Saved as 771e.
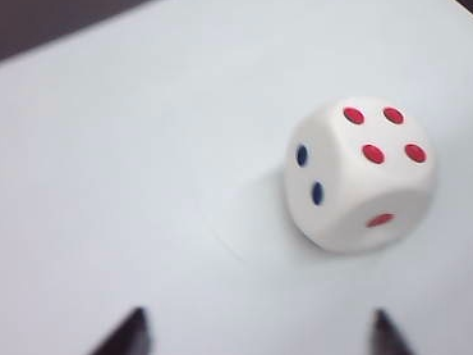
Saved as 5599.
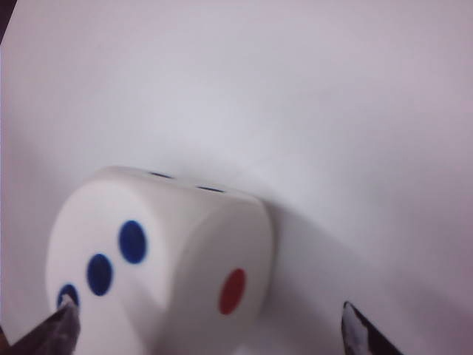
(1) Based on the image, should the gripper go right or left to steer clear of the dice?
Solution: Right.
